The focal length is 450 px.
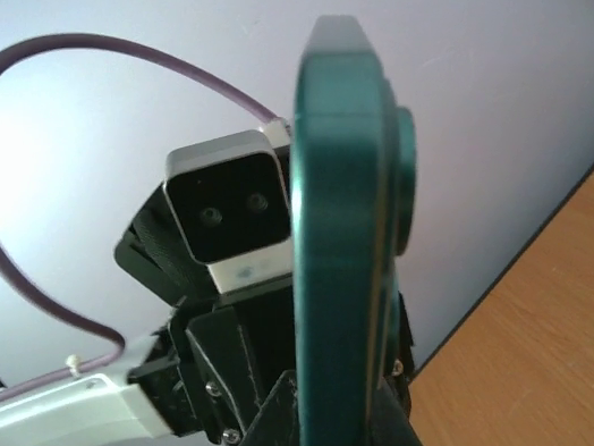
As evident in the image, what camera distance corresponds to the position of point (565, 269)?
489mm

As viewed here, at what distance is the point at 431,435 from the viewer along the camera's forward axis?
52.3 centimetres

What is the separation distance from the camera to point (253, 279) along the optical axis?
0.195 meters

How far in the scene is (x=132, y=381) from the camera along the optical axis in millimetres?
290

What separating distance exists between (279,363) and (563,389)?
1.148ft

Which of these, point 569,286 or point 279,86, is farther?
point 279,86

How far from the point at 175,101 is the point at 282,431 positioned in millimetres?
573

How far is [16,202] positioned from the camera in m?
0.623

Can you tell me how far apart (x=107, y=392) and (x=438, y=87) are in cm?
52.4

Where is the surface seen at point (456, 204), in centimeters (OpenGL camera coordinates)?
(23.2, 2.6, -63.5)

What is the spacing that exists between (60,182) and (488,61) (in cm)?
59.8

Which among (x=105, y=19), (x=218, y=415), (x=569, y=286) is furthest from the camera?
(x=105, y=19)

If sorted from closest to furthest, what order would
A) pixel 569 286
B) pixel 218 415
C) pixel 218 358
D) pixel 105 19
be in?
pixel 218 358 → pixel 218 415 → pixel 569 286 → pixel 105 19

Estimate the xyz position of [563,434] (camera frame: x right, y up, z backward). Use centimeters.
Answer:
(23.8, -18.8, -37.5)

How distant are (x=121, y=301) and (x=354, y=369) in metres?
0.673

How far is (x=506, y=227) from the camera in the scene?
64.3 cm

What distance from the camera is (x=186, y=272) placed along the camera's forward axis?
0.850ft

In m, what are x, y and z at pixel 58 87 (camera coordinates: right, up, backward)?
(-0.303, 0.171, -0.581)

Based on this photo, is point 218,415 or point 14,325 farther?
point 14,325

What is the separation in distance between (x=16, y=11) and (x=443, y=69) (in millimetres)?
543

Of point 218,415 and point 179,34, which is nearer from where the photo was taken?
point 218,415

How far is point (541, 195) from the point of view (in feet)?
2.064

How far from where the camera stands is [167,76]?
22.70 inches
